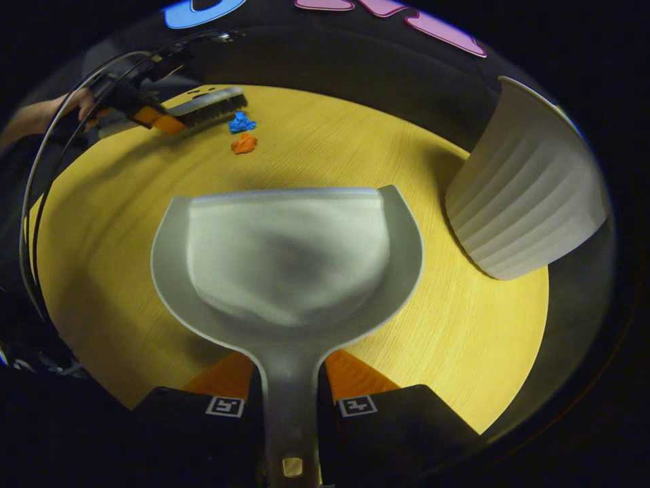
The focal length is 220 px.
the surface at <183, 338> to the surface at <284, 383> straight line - 119 mm
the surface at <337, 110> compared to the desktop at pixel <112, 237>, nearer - the desktop at pixel <112, 237>
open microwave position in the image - no open microwave in this image
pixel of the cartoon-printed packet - not in frame
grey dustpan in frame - yes
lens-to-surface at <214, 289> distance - 145 mm
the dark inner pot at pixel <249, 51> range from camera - not visible
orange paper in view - yes
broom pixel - <206, 108>
